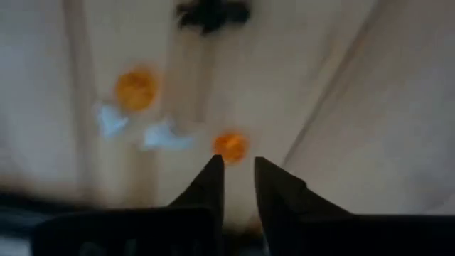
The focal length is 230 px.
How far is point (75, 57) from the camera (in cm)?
12.7
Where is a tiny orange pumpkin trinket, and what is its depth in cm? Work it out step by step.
Pixel: (136, 86)
Opposite edges: (128, 72), (145, 108)
Apparent size = sqrt((145 - 128)^2 + (108 - 72)^2) = 40 px
Actual size: about 2.3 cm
Depth = focal length * actual size / apparent size = 230 * 2.3 / 40 = 13.2 cm
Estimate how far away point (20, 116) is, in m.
0.156
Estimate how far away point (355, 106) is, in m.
0.134
